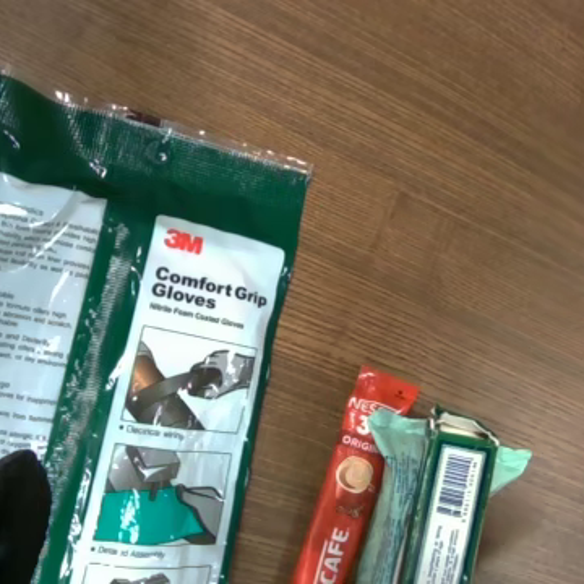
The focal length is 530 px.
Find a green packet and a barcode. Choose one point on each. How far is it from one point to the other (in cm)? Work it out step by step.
Green packet: at (115, 261), depth ~ 21.2 cm
Barcode: at (458, 463), depth ~ 20.1 cm
Difference in the image plane ~ 15.6 cm
Depth difference = 21.2 - 20.1 = 1.1 cm
Distance = sqrt(difference in the image plane**2 + depth difference**2) = sqrt(15.6**2 + 1.1**2) = 15.6 cm
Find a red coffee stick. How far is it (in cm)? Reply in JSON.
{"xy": [382, 391], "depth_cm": 25.5}
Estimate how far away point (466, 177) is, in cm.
28.9
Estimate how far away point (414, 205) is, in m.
0.28
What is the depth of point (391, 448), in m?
0.24
